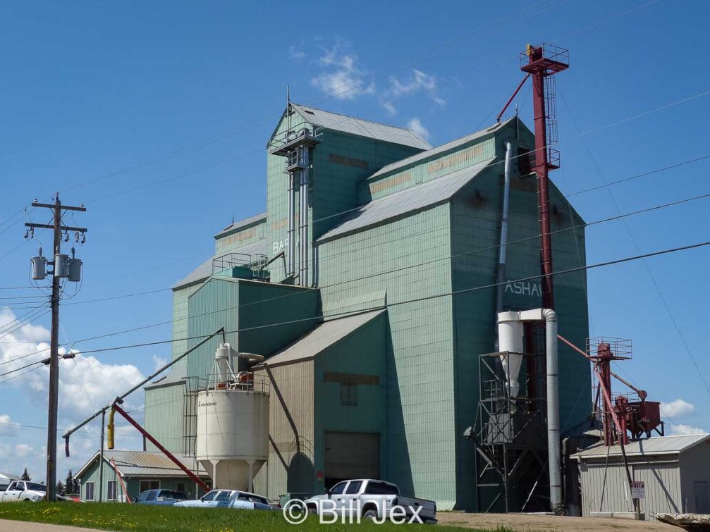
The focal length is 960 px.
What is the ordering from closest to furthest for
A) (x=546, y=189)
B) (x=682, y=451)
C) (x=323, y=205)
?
(x=682, y=451)
(x=546, y=189)
(x=323, y=205)

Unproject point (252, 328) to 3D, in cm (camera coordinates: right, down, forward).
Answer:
(-607, 373, 5711)

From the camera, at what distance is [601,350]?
147ft

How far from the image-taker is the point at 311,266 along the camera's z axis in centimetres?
6059

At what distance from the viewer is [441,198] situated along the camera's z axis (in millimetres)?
51446

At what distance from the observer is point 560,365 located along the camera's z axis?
53490mm

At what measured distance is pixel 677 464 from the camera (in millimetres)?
39775

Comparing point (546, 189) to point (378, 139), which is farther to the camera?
point (378, 139)

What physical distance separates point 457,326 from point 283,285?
13.3 metres

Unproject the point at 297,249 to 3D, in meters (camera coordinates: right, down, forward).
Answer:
(-3.69, -1.05, 62.21)

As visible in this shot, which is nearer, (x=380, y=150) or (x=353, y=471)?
(x=353, y=471)

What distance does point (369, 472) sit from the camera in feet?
174

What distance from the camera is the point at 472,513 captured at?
47136 millimetres

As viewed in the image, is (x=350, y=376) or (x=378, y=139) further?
(x=378, y=139)

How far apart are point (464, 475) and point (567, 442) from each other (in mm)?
5478

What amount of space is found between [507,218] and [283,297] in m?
14.6

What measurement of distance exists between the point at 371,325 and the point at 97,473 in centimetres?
1965

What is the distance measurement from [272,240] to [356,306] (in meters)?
12.0

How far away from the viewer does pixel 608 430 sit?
145 feet

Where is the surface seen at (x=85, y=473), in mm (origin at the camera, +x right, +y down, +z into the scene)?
(-16835, 12956, 60094)

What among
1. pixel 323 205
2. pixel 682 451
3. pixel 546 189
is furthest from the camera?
pixel 323 205

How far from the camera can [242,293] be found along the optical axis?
57.2 m

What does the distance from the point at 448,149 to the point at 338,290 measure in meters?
10.7
